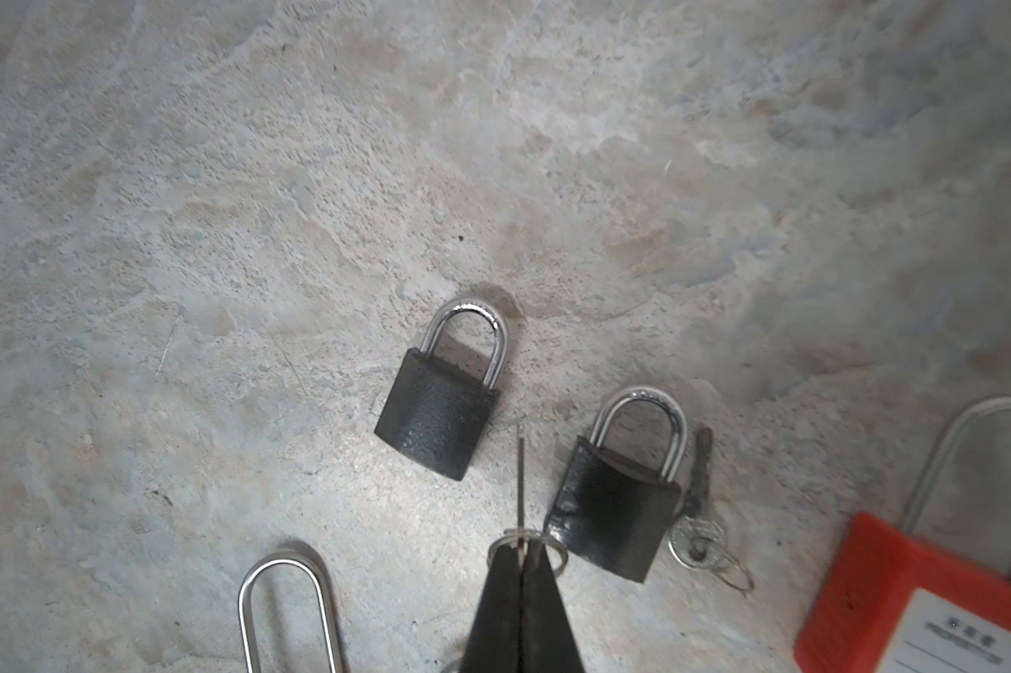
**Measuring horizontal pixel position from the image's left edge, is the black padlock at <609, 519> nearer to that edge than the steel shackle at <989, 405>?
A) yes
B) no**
A)

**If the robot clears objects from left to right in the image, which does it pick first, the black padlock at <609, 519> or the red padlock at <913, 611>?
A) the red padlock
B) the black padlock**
B)

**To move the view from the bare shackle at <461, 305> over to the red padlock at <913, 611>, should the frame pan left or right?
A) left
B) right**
B)

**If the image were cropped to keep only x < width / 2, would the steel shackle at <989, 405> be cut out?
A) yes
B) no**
A)

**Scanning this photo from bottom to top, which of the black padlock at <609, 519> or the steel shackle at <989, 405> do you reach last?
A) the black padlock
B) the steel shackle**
B)

